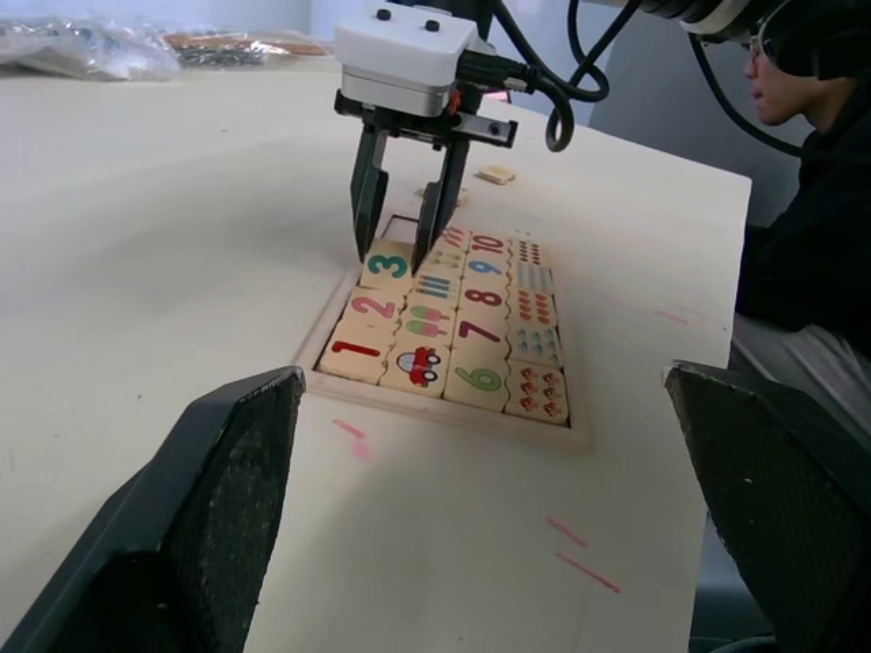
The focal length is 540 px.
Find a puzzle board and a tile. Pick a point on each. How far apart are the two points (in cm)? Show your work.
Puzzle board: pixel (457, 343), depth ~ 26.2 cm
Tile: pixel (536, 388), depth ~ 24.6 cm
Gap in the image plane ~ 4.1 cm
Depth gap = 26.2 - 24.6 = 1.6 cm
Total distance = sqrt(gap in the image plane**2 + depth gap**2) = sqrt(4.1**2 + 1.6**2) = 4.4 cm
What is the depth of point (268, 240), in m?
0.31
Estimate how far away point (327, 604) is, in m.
0.15
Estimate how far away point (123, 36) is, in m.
0.54
